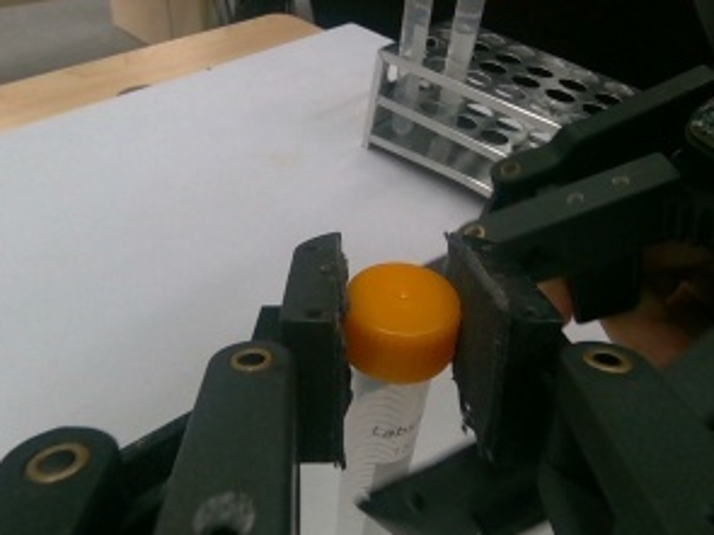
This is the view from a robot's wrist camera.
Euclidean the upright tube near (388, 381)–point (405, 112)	29.2 centimeters
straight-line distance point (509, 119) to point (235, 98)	20.8 centimeters
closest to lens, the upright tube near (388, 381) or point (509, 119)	The upright tube near (388, 381)
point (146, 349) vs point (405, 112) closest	Point (146, 349)
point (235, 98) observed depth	41.1 centimeters
